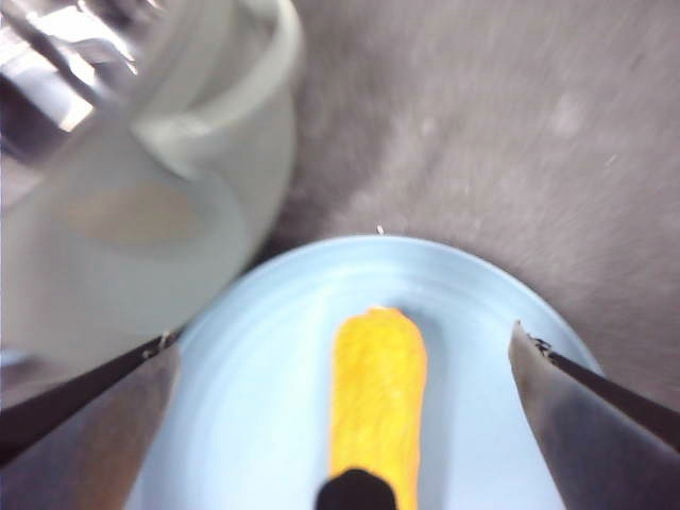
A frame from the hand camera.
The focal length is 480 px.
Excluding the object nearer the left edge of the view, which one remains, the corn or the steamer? the corn
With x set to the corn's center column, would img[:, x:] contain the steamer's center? no
